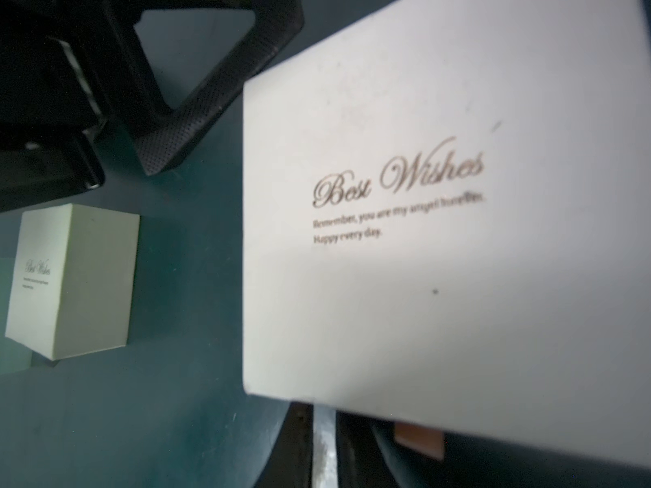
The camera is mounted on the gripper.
Looking at this photo, what's the depth of point (379, 152)? Answer: 7.3 cm, roughly.
Which is nearer in depth, point (396, 252) or point (237, 447)? Answer: Point (396, 252).
Judging from the image, how far is point (97, 266) from point (217, 267)? Answer: Close to 8.0 cm.
Along the viewing direction, how far away is point (356, 263)? Answer: Estimated at 7.1 cm.
When you look at this picture and think about how far things are from the camera, which would you say is nearer, point (354, 335) or point (217, 267)? Answer: Point (354, 335) is nearer.
